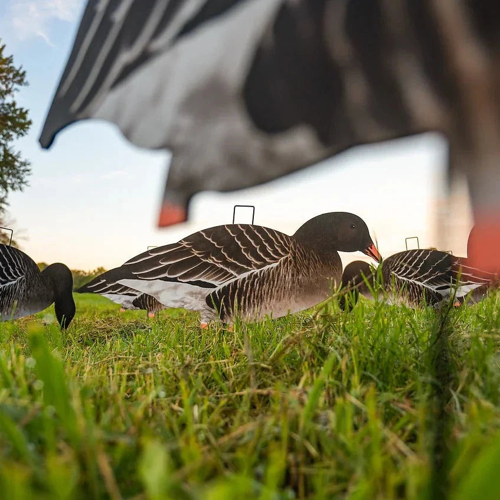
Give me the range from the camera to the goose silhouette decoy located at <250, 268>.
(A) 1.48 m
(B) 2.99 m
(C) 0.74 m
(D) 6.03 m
(A)
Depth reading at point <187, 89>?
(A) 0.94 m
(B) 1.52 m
(B)
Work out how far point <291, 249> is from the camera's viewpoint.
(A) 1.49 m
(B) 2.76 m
(A)
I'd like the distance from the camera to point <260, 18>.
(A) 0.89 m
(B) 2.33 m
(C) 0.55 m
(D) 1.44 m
(D)
